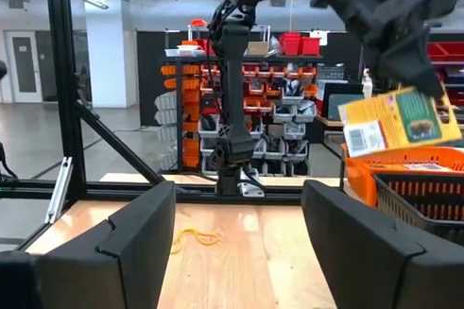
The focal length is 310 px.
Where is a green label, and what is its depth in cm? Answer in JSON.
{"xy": [416, 107], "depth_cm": 35.8}
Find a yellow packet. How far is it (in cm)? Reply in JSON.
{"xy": [390, 121], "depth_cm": 36.6}
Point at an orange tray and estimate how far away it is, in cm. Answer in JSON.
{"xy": [359, 178], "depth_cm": 39.3}
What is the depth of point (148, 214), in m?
0.078
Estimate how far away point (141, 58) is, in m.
4.511
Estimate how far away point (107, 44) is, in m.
5.018
